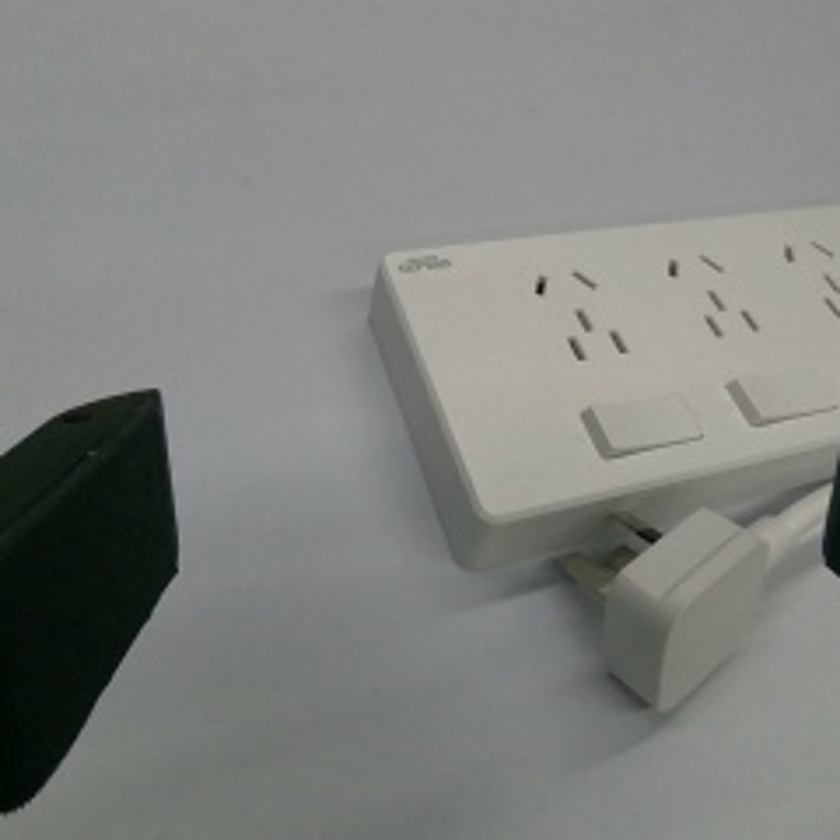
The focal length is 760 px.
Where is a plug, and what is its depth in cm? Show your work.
Position in the image: (677, 586)
Edges: (606, 646), (730, 522)
Apparent size = √((730 - 606)² + (646 - 522)²) = 175 px
True size ≈ 3.8 cm
Depth = focal length · true size / apparent size = 760 · 3.8 / 175 = 16.5 cm
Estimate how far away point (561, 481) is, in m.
0.177
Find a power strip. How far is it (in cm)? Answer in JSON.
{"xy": [628, 365], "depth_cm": 20.1}
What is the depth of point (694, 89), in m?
0.337
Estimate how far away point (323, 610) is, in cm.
17.5
